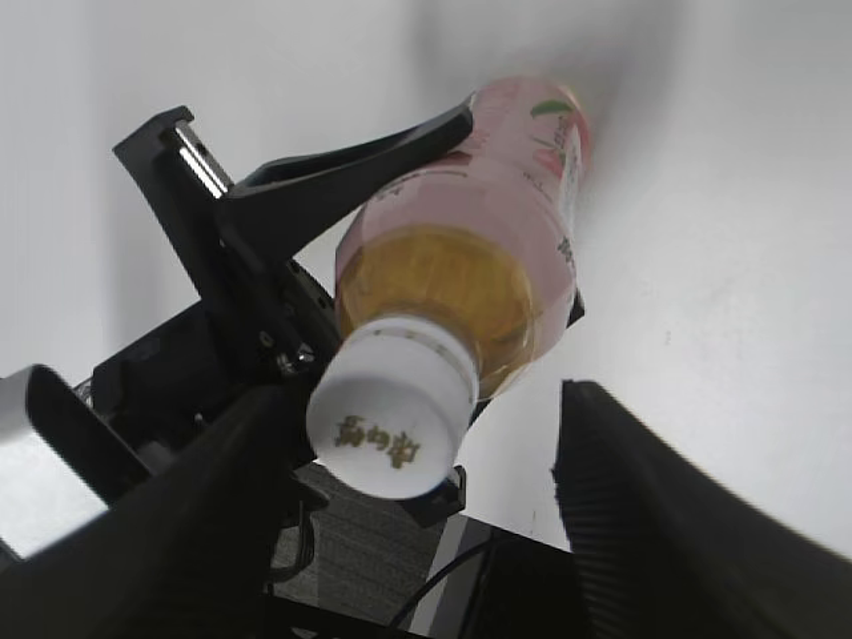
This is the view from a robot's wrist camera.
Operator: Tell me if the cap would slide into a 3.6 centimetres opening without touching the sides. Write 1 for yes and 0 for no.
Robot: 1
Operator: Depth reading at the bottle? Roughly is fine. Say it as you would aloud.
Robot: thirteen centimetres
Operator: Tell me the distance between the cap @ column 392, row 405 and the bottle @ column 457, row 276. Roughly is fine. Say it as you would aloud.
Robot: three centimetres
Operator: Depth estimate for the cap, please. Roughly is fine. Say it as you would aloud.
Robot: ten centimetres
